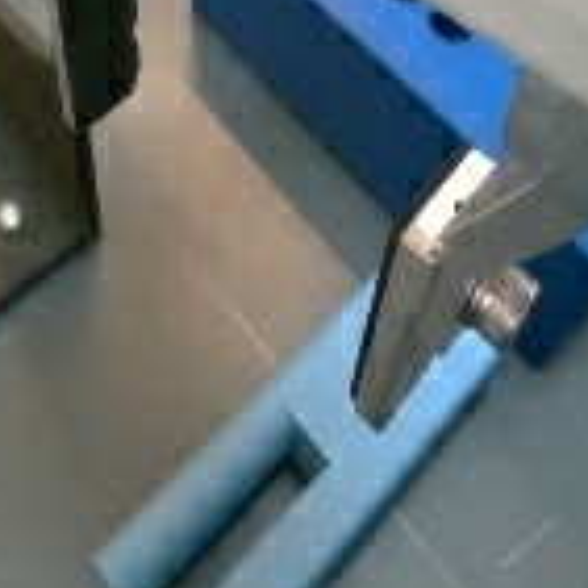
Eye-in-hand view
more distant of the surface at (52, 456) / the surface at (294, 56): the surface at (294, 56)
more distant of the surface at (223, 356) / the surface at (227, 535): the surface at (223, 356)
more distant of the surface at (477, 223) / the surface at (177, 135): the surface at (177, 135)
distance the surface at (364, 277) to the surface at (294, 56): 0.089 m
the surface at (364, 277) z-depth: 0.286 m
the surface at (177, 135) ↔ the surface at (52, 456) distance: 0.138 m
